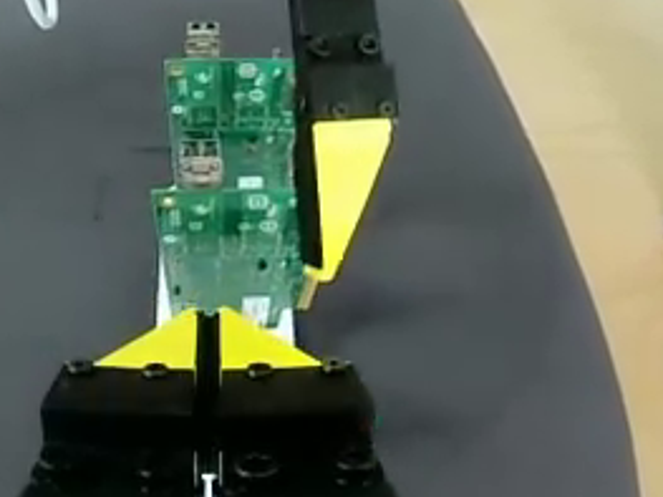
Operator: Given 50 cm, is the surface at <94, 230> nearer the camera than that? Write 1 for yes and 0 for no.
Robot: 1
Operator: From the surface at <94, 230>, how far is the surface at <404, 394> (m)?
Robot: 0.222 m
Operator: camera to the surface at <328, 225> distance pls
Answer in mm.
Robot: 119 mm
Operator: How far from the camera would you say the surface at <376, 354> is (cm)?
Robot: 31.7 cm
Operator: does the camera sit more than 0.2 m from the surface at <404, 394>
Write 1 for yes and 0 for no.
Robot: 1
